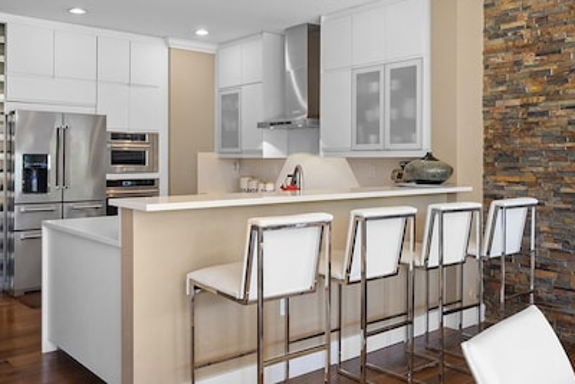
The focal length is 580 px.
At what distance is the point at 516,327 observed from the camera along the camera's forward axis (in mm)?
1425

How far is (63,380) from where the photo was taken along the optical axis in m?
3.28

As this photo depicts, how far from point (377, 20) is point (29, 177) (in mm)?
3474

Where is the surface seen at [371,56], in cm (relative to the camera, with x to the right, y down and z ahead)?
(70, -114, 484)

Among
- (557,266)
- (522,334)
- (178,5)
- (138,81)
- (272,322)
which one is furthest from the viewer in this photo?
(138,81)

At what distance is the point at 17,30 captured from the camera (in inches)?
208

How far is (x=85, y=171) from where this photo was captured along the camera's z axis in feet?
18.5

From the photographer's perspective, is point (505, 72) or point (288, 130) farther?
point (288, 130)

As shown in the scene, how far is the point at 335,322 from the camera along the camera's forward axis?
12.2ft

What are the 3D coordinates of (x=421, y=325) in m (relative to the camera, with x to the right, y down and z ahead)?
(0.96, 0.95, 4.24)

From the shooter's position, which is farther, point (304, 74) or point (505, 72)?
point (304, 74)

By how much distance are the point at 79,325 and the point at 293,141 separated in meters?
3.47

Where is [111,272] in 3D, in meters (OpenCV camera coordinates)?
(-0.91, 0.42, 2.96)

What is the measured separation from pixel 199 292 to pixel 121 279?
0.40m

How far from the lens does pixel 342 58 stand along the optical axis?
5.07m

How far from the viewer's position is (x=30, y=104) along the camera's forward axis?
5434 mm

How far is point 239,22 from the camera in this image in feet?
18.3

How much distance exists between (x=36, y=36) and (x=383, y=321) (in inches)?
164

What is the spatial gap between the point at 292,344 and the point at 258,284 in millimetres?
1160

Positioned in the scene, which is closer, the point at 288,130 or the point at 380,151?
the point at 380,151

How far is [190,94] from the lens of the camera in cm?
661

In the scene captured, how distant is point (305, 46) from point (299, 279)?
3.51m

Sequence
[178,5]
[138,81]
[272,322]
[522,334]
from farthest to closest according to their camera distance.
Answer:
[138,81] → [178,5] → [272,322] → [522,334]
